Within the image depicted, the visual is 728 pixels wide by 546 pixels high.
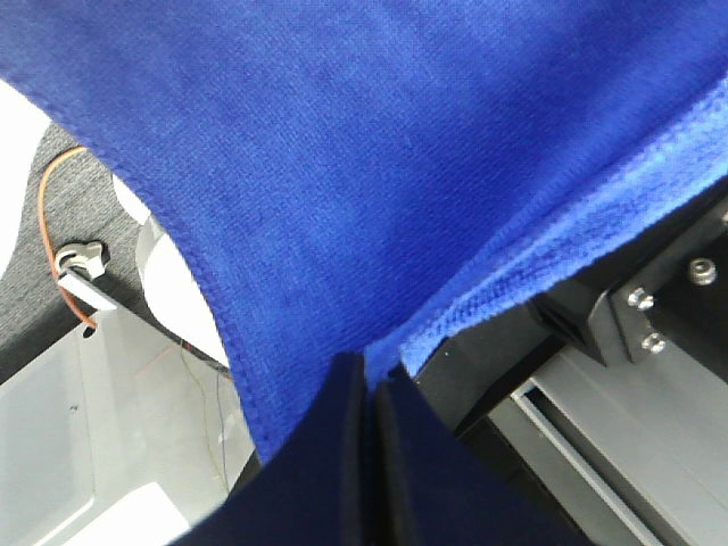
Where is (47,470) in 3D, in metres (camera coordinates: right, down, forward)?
(-0.416, 0.293, 0.748)

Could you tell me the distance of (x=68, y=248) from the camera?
0.94 meters

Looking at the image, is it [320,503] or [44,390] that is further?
[44,390]

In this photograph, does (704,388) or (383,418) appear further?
(704,388)

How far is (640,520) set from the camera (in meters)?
0.30

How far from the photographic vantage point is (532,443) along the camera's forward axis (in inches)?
14.87

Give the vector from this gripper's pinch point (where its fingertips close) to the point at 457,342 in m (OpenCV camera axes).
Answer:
(0.052, 0.019, 0.182)

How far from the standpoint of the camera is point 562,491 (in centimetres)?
35.7

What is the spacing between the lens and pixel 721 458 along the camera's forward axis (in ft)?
0.91

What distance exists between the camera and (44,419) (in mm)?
818

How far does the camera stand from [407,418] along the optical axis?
0.294 ft

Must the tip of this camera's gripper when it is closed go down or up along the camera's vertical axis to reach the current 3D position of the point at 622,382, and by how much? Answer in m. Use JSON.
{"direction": "down", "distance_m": 0.045}

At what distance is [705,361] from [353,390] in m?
0.18

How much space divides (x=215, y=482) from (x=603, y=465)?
65.0cm

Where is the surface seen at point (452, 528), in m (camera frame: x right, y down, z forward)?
(0.010, 0.030, 0.061)

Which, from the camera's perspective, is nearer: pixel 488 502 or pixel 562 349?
pixel 488 502

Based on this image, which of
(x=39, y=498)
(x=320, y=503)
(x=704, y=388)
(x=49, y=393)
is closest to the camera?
(x=320, y=503)

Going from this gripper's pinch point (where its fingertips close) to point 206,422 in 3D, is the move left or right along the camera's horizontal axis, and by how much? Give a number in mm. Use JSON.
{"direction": "left", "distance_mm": 253}

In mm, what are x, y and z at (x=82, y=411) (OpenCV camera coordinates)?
(-394, 230, 799)

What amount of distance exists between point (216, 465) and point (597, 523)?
656 millimetres

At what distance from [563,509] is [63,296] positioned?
2.953ft

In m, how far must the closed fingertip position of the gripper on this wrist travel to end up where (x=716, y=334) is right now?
0.16

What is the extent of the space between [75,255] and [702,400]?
91.5 cm

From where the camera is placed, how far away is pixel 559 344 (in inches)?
13.28

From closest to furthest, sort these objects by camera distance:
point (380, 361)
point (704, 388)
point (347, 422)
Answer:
point (347, 422) < point (380, 361) < point (704, 388)

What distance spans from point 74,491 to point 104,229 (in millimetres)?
425

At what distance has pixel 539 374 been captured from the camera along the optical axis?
34.3 centimetres
